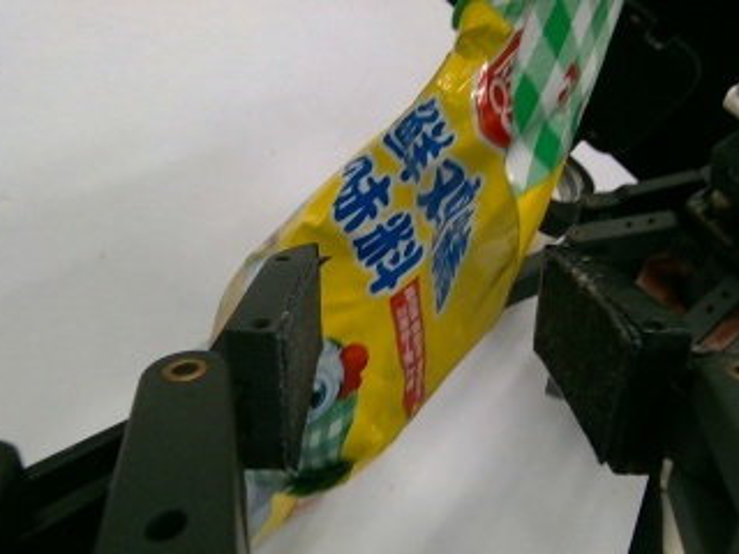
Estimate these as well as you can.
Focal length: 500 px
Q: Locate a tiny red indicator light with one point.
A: I can't answer that: there isn't a tiny red indicator light in the photo.
Q: Need depth of the pouch at (435, 231) from the camera. Answer in mm. A rough figure will do.
A: I'd say 145 millimeters.
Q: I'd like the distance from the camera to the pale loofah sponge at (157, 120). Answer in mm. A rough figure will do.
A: I don't see a pale loofah sponge.
